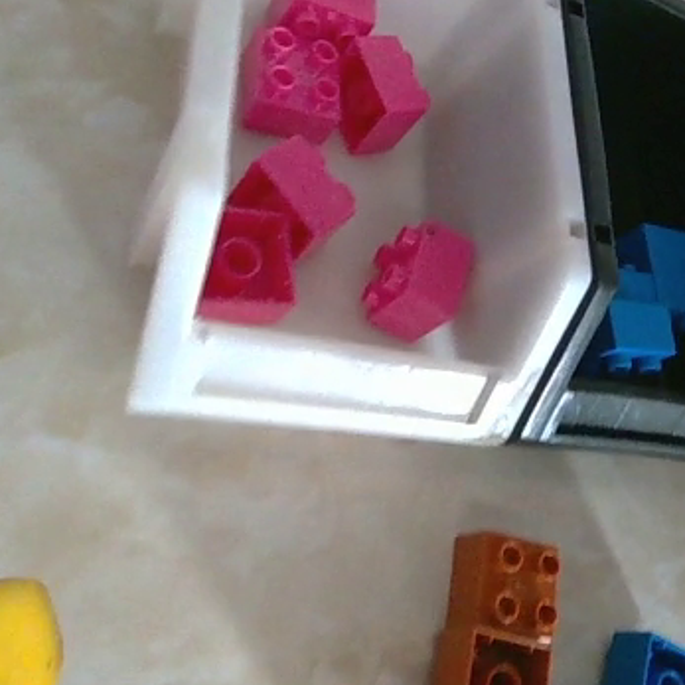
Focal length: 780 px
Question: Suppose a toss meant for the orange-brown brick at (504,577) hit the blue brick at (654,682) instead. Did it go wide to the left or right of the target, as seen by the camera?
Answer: Right.

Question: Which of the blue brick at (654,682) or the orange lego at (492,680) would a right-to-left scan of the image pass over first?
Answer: The blue brick.

